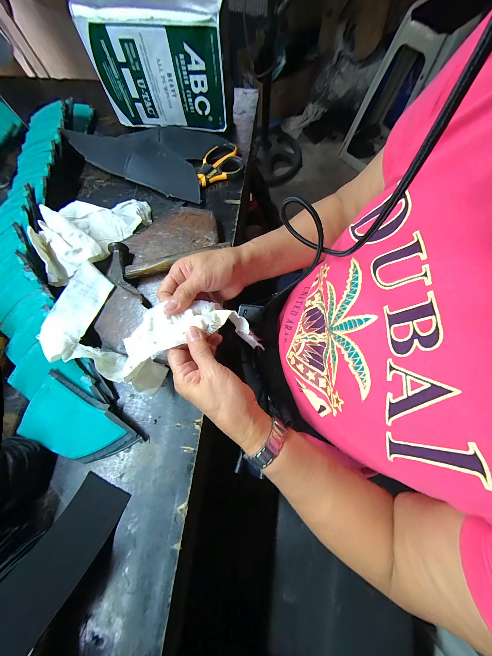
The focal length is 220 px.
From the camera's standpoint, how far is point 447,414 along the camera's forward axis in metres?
0.13

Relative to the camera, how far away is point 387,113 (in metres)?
1.26

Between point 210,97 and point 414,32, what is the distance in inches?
43.45

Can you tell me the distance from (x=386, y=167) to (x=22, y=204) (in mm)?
534

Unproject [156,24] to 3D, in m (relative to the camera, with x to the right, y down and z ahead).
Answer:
(-0.137, -0.464, 0.333)

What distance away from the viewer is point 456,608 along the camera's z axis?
0.487 feet

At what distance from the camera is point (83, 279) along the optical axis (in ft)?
1.07

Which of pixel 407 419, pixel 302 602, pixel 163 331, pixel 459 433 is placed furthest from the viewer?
pixel 302 602

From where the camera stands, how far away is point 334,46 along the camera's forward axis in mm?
1158

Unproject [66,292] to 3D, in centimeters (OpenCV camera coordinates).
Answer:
(-26.0, -5.1, 31.5)

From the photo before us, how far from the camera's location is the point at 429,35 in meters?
0.83

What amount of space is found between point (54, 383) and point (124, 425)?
0.12 meters

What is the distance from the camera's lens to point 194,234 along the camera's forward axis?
0.37m

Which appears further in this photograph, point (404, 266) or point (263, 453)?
point (263, 453)

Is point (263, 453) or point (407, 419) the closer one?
point (407, 419)

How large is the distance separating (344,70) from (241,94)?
131.0 centimetres

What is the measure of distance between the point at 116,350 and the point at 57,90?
0.71 metres

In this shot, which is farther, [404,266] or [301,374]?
[301,374]

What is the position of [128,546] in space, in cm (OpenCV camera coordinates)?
(-14.2, 26.4, 26.2)

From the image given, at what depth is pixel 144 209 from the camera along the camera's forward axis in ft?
1.32

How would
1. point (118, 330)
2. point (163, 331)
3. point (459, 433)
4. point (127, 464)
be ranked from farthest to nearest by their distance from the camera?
1. point (118, 330)
2. point (127, 464)
3. point (163, 331)
4. point (459, 433)

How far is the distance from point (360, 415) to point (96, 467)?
33.4cm

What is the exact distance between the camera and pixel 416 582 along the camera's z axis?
0.564 feet
